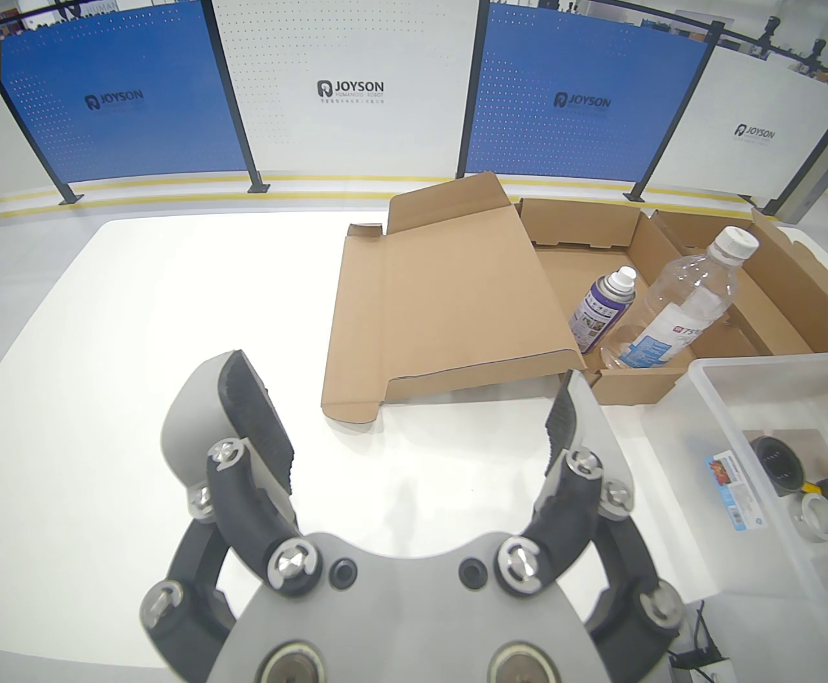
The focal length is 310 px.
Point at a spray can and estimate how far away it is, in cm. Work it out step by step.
Position in the image: (605, 310)
Edge pixels: (587, 292), (619, 320)
Size in the image = sqrt((619 - 587)^2 + (320 - 292)^2) = 43 px
True size: about 4.6 cm
Depth = focal length * true size / size in the image = 310 * 4.6 / 43 = 33.2 cm
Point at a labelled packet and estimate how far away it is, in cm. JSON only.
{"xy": [733, 482], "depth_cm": 22.6}
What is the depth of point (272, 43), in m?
1.572
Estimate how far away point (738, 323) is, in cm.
35.3
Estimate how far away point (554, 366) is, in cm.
28.5
